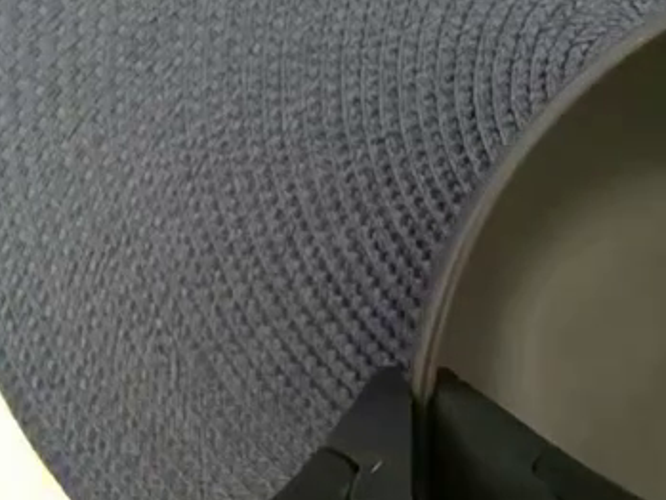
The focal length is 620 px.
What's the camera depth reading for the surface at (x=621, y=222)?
5.3 inches.
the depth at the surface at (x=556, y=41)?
6.8 inches.
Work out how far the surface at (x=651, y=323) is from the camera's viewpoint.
5.6 inches.
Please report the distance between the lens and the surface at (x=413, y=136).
6.7 inches.
